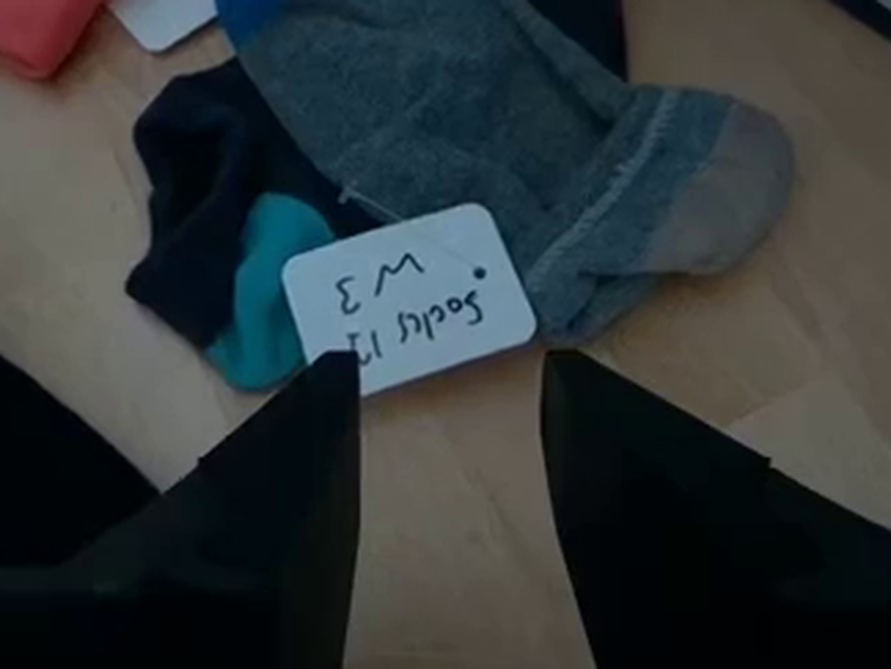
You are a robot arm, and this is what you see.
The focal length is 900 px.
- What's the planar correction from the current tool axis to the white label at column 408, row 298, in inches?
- It's 0.1 in left and 1.2 in down.
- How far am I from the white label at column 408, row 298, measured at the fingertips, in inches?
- 3.7 in away.
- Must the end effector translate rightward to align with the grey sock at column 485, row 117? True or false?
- true
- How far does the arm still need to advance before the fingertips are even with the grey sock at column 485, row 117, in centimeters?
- That'd be 12.1 cm.
